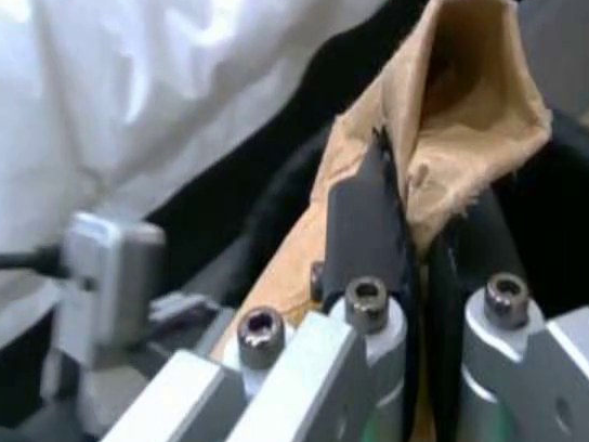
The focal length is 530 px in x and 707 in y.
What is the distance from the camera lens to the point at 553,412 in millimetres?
76

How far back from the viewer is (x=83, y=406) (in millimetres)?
254

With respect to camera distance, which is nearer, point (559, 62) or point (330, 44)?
point (330, 44)

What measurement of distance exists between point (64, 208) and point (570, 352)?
54.8 cm

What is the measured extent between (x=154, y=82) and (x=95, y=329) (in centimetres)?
31.1

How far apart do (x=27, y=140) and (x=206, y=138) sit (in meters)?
0.165

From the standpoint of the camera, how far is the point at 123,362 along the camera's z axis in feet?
0.853

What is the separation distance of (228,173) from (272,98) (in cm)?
12.0

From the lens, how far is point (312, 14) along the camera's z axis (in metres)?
0.559

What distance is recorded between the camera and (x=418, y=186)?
0.360 feet

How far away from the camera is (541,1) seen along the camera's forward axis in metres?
0.753

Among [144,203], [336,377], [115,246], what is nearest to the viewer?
[336,377]

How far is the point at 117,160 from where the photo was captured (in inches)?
21.73

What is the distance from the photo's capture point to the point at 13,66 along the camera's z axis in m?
0.491

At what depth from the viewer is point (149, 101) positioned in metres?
0.533

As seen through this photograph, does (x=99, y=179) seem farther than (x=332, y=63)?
No

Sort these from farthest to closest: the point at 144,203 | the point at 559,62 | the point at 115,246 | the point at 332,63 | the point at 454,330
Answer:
the point at 559,62 > the point at 332,63 > the point at 144,203 > the point at 115,246 > the point at 454,330

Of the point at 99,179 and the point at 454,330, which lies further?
the point at 99,179

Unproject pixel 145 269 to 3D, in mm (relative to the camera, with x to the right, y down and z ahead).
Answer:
(-68, 16, 257)

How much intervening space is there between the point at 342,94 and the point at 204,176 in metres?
0.196

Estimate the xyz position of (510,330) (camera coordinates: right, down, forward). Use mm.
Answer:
(37, 14, 87)

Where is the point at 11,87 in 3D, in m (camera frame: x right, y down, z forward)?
(-0.249, -0.090, 0.494)
